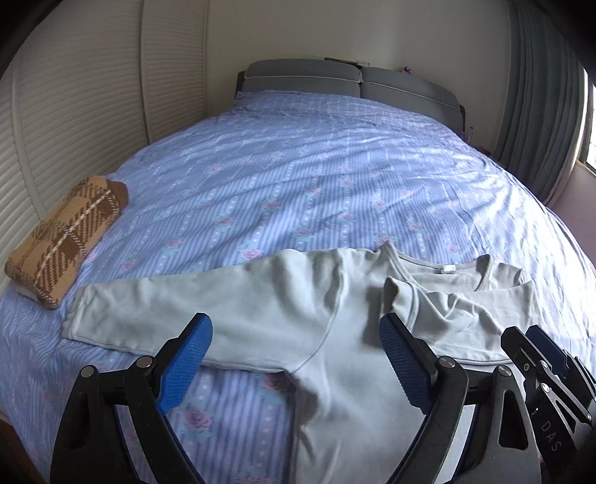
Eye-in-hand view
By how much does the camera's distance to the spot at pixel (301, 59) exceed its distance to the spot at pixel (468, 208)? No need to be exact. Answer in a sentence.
Subtracting the depth of the spot at pixel (468, 208) from that of the spot at pixel (301, 59) gives 97 cm.
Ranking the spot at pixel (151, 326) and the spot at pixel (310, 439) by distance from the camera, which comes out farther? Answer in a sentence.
Comparing the spot at pixel (151, 326) with the spot at pixel (310, 439), the object at greater depth is the spot at pixel (151, 326).
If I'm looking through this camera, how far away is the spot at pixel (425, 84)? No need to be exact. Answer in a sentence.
Relative to the camera, the spot at pixel (425, 84) sits at a depth of 123 cm.
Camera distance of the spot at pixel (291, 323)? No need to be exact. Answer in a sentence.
The spot at pixel (291, 323) is at a depth of 19 cm.
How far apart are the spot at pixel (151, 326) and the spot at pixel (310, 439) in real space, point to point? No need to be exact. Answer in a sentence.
The actual distance between the spot at pixel (151, 326) and the spot at pixel (310, 439) is close to 16 cm.
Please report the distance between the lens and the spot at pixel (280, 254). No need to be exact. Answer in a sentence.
From the lens, the spot at pixel (280, 254) is about 22 cm away.
